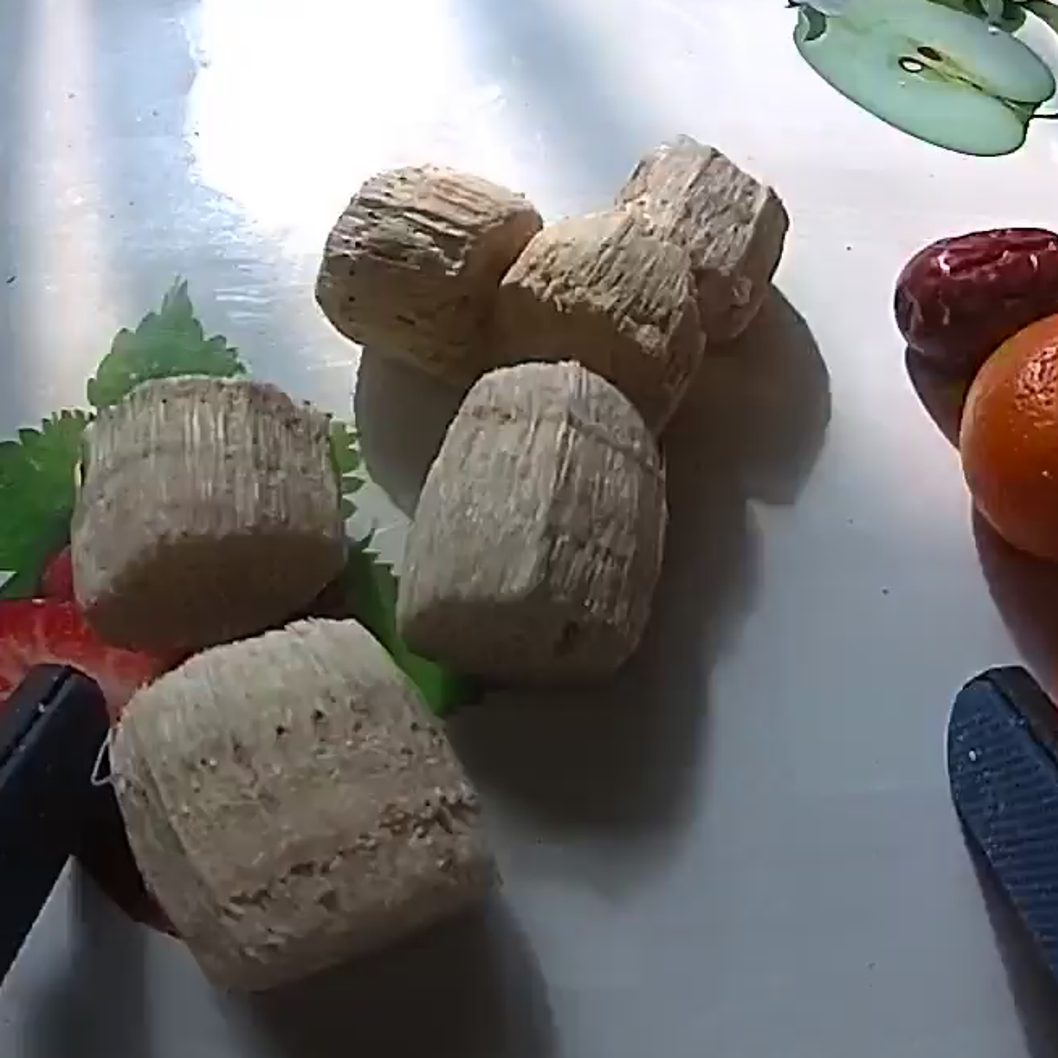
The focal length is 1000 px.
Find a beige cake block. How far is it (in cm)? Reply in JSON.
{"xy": [298, 806], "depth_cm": 7.9}
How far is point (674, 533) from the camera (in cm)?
12.8
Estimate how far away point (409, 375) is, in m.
0.143
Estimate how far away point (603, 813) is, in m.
0.107
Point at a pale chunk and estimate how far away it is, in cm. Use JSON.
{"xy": [532, 559], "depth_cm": 9.9}
